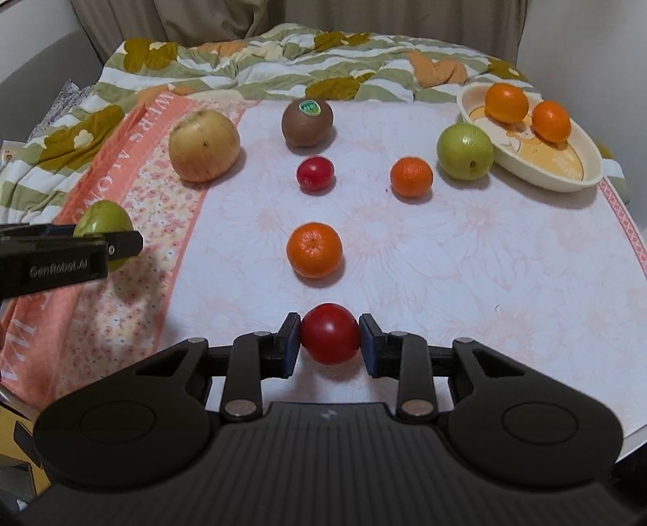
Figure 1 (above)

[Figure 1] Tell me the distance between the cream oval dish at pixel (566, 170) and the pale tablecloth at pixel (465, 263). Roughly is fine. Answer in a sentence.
The distance is about 21 cm.
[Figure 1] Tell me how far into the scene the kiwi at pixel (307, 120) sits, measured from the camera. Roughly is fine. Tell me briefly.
Around 27 cm.
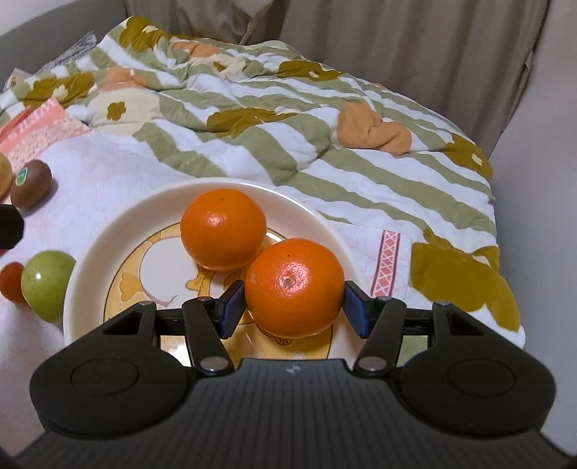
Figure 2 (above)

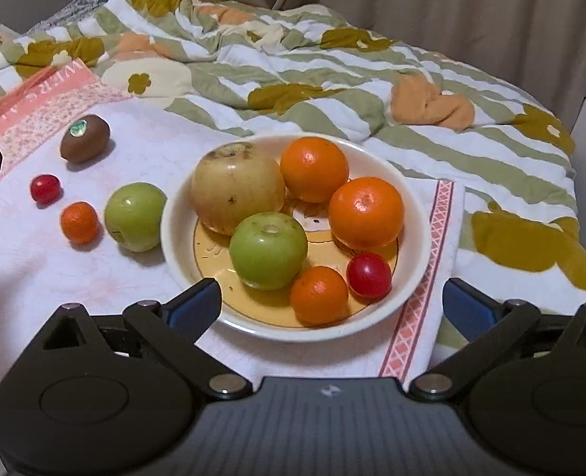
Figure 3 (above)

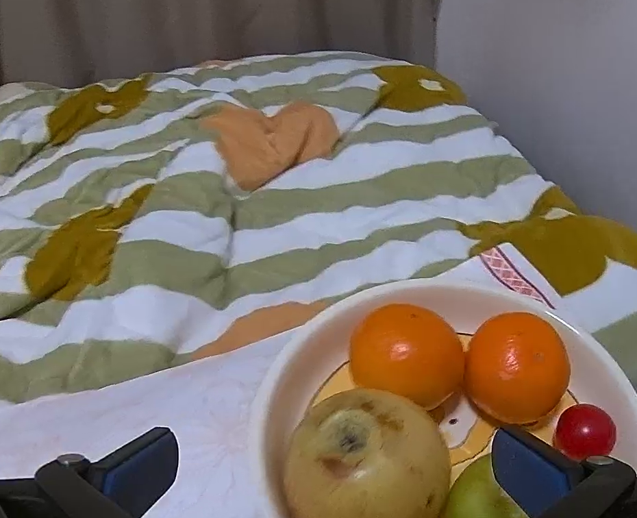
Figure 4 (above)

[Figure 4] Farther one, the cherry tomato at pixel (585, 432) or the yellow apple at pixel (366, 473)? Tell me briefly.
The cherry tomato.
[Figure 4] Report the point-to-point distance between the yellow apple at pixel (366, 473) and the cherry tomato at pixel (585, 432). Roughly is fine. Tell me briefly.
Just about 12 cm.
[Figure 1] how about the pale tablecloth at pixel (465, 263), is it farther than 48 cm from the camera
no
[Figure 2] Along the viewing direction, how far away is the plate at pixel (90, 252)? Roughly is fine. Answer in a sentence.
The depth is 15 cm.
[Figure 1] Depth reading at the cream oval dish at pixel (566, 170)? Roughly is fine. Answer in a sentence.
Its depth is about 26 cm.
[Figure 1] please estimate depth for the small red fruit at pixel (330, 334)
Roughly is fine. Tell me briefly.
13 cm from the camera.
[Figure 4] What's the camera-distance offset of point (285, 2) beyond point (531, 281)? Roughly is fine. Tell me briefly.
Close to 86 cm.
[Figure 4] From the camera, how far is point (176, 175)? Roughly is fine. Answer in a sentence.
Its depth is about 68 cm.
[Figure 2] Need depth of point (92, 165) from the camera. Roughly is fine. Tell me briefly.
25 cm from the camera.
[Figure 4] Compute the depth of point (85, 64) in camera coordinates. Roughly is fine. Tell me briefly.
115 cm or so.
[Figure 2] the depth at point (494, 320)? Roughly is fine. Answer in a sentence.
Its depth is about 27 cm.
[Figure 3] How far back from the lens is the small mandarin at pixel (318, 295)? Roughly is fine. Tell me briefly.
Approximately 21 cm.
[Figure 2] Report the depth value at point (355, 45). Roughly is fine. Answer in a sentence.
That's 100 cm.
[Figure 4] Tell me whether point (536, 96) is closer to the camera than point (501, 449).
no
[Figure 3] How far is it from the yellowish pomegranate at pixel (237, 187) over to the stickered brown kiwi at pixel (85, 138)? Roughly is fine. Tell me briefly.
Best guess: 21 cm.
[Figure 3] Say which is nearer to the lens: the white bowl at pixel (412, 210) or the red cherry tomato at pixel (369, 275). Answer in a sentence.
The closer one is the red cherry tomato.
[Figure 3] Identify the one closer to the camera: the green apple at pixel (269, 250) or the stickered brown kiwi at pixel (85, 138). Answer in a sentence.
The green apple is closer to the camera.
